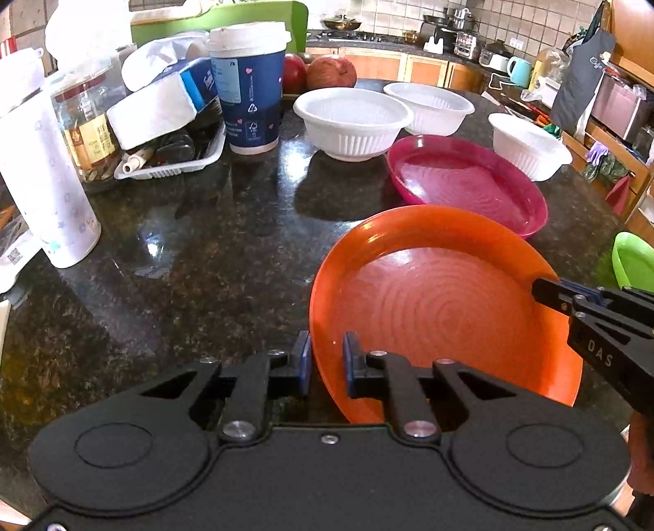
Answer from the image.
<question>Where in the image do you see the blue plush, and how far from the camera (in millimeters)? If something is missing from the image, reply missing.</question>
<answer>missing</answer>
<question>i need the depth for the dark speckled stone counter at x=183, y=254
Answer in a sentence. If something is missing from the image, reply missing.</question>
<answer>In this image, the depth of the dark speckled stone counter at x=183, y=254 is roughly 227 millimetres.</answer>
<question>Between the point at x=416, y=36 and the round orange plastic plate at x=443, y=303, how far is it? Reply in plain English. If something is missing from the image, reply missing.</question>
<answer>Straight-line distance, the round orange plastic plate at x=443, y=303 to the point at x=416, y=36: 3296 millimetres.</answer>
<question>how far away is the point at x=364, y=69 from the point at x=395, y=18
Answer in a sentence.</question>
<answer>The straight-line distance between the point at x=395, y=18 and the point at x=364, y=69 is 929 millimetres.</answer>
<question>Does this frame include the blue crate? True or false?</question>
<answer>False</answer>
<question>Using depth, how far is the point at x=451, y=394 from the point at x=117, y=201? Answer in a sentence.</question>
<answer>The direct distance between the point at x=451, y=394 and the point at x=117, y=201 works out to 346 millimetres.</answer>
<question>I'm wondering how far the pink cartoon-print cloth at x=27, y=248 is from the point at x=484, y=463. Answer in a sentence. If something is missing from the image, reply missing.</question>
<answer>missing</answer>
